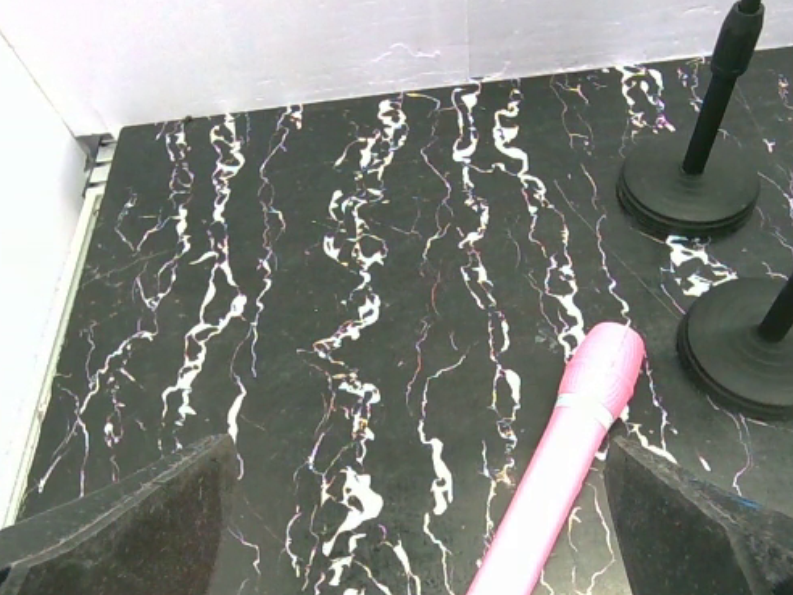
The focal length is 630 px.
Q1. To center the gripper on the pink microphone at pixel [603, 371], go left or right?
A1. My answer: right.

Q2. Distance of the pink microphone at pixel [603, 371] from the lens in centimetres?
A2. That's 39.3 cm.

